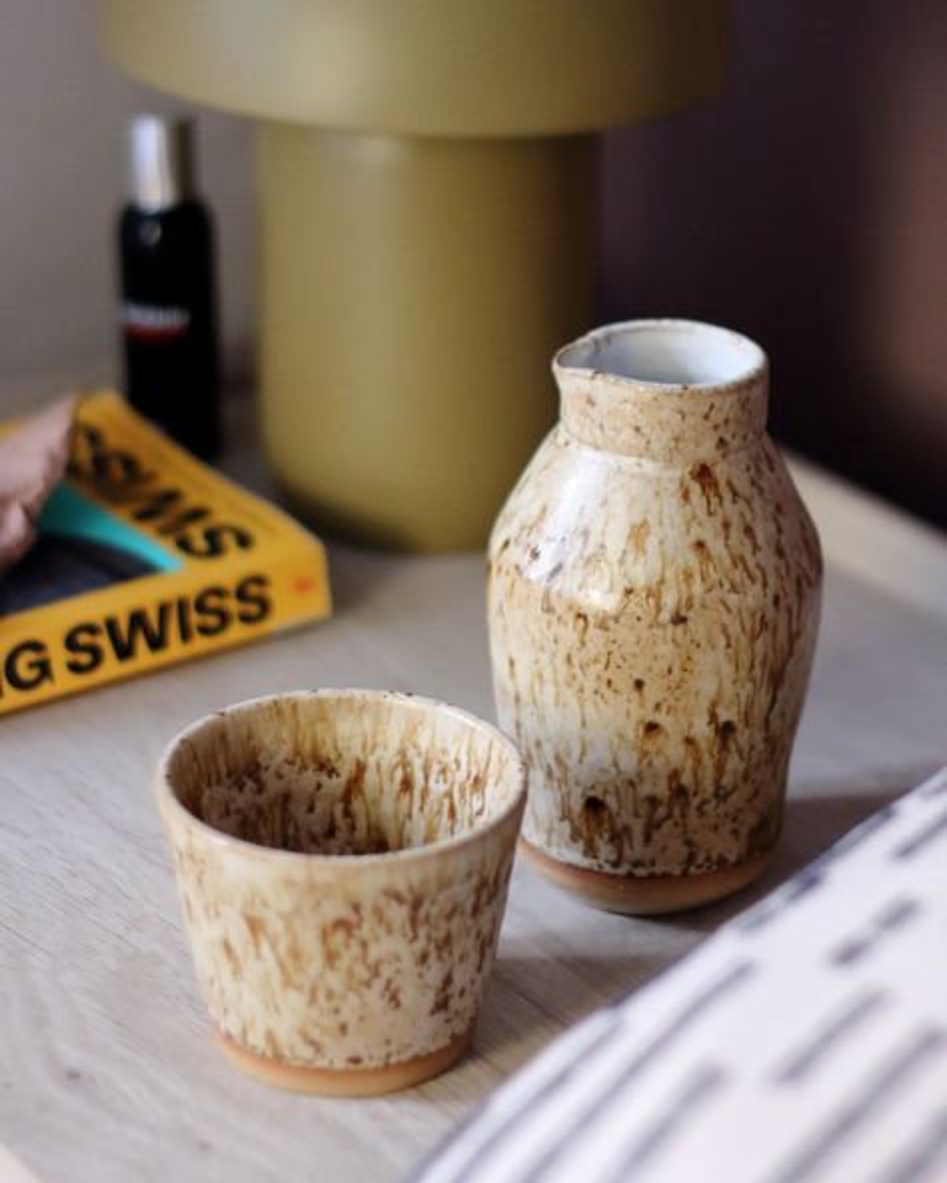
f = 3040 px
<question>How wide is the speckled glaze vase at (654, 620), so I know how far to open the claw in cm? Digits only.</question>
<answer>8.7</answer>
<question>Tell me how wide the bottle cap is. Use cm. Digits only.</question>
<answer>2.1</answer>
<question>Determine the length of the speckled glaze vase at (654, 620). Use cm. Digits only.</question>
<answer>15.9</answer>
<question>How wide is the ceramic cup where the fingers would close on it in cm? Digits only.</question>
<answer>8.3</answer>
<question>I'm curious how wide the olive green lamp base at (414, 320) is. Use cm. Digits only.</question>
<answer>13.6</answer>
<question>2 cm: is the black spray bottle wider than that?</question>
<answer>yes</answer>
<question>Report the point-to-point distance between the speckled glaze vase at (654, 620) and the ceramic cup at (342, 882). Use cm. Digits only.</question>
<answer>12.3</answer>
